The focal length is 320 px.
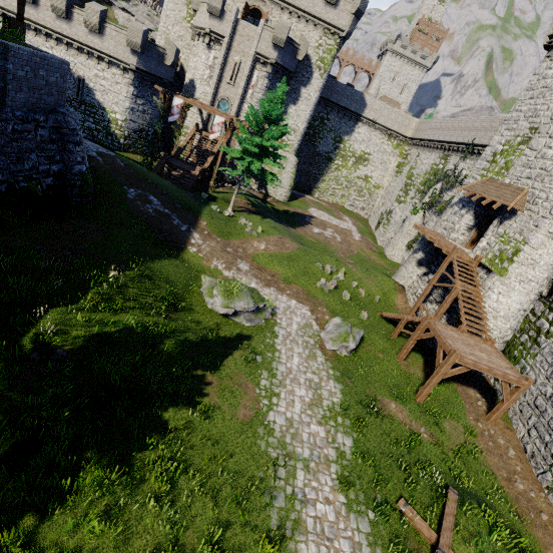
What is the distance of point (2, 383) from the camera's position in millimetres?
8327

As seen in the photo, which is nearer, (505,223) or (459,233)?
(505,223)

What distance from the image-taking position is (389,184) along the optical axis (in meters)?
48.7

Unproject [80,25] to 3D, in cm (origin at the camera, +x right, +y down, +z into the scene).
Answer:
(-1822, -2333, 2916)

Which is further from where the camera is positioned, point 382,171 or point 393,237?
point 382,171

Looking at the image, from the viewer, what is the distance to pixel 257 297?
56.6 feet

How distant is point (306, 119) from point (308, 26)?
30.8ft

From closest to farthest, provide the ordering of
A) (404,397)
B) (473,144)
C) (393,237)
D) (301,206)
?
(404,397), (473,144), (393,237), (301,206)

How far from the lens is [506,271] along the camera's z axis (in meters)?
18.5

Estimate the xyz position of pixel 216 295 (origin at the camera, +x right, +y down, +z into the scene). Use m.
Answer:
(-2.91, 0.89, 15.58)

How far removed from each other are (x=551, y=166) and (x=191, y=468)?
23054 millimetres

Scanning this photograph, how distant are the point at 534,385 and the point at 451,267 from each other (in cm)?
958

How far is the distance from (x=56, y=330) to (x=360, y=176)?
47.5m

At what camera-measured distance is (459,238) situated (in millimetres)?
24007

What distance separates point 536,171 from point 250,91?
1101 inches

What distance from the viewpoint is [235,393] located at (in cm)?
1214

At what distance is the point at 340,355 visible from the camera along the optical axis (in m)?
17.1

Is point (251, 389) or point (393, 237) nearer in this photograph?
point (251, 389)

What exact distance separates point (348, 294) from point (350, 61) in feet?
245

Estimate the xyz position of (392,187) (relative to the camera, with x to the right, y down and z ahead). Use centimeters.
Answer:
(1706, -1311, 4718)

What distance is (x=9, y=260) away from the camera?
11028 millimetres

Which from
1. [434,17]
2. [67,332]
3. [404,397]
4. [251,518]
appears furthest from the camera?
[434,17]

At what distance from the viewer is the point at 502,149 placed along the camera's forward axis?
883 inches
